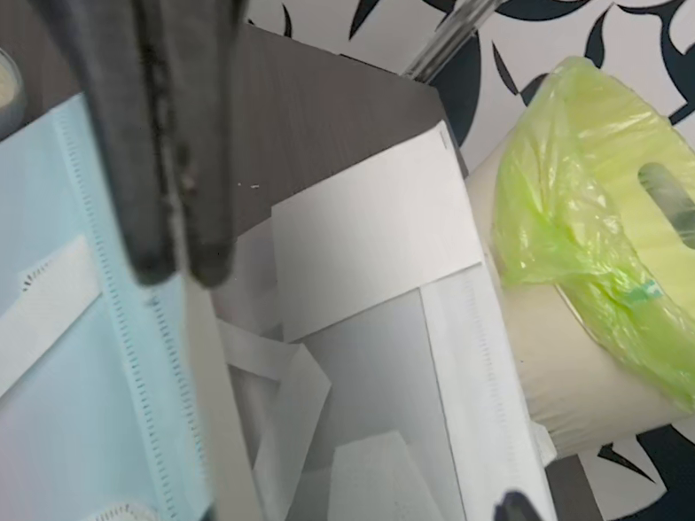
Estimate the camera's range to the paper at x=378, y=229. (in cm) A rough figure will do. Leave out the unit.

35

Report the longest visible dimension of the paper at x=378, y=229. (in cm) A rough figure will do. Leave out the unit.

13

